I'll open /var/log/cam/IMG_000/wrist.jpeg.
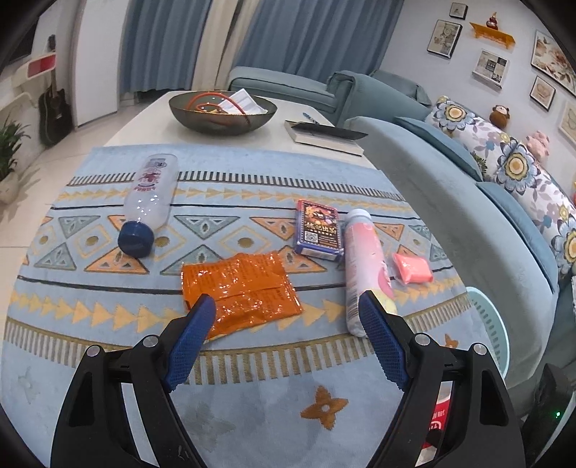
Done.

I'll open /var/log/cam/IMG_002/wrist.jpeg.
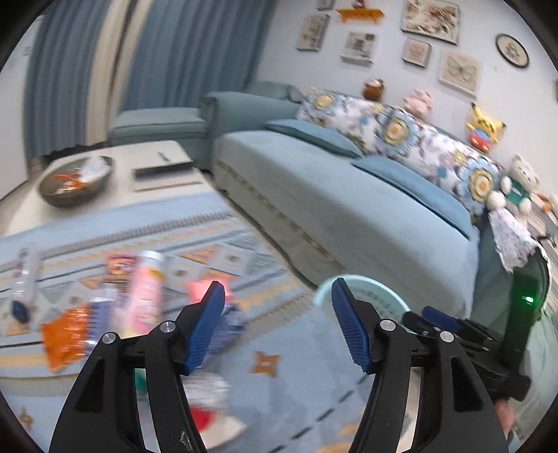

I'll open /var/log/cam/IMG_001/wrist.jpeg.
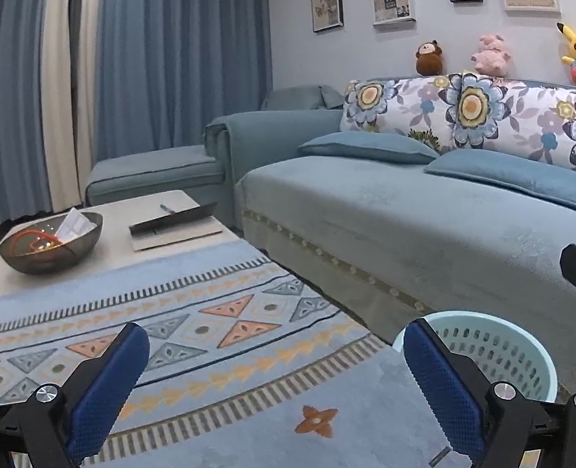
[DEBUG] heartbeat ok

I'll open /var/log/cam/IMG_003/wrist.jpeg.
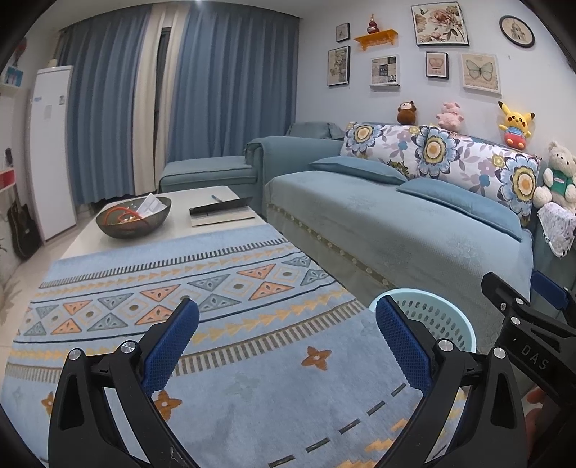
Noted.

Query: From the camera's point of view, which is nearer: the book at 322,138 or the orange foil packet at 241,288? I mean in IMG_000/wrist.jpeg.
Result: The orange foil packet, I think.
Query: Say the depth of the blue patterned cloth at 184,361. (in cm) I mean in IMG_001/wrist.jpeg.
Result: Close to 33.5 cm.
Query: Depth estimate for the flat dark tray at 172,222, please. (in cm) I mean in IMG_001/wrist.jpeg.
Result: 71.5 cm or so.
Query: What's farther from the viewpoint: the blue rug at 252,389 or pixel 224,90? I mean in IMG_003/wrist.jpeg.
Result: Pixel 224,90.
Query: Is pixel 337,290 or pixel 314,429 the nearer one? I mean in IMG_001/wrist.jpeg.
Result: Pixel 314,429 is nearer.
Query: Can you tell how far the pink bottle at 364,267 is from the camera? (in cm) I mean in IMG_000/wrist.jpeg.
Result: Estimated at 21.7 cm.
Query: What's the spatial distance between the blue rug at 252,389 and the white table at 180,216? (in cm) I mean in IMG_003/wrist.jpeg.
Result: Somewhere around 65.0 cm.
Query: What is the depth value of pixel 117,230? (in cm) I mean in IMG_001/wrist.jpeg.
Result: Pixel 117,230 sits about 76.1 cm away.
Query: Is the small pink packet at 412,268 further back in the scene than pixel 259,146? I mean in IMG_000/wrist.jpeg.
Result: Nope.
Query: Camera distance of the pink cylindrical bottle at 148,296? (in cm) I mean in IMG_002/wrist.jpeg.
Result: Roughly 22.5 cm from the viewpoint.
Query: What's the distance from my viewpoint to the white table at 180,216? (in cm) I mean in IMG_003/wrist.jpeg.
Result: 70.9 cm from the camera.
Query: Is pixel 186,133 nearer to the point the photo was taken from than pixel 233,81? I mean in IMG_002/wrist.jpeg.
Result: Yep.
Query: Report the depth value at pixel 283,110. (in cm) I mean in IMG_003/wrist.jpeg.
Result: Maybe 244.5 cm.
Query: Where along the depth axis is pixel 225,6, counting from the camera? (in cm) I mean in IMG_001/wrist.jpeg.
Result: Maybe 221.6 cm.
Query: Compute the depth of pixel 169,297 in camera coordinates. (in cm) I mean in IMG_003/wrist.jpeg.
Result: Around 34.3 cm.
